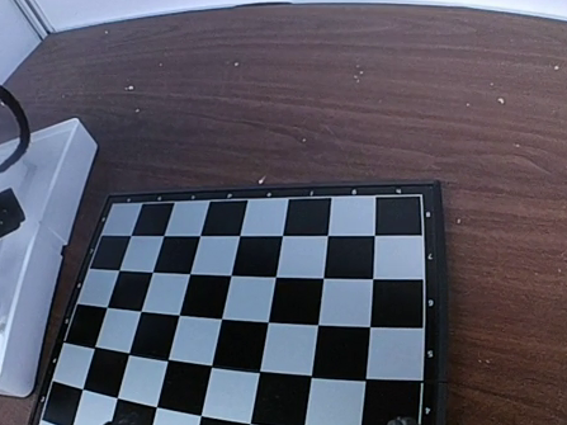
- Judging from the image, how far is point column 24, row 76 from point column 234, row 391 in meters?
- My estimate is 0.665 meters.
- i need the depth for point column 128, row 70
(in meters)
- The camera is 0.521 meters from point column 128, row 70.
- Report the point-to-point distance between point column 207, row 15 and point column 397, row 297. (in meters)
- About 0.476 meters, straight-line.
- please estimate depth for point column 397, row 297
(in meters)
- 0.254 meters, roughly.
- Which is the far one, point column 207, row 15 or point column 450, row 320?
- Looks like point column 207, row 15.
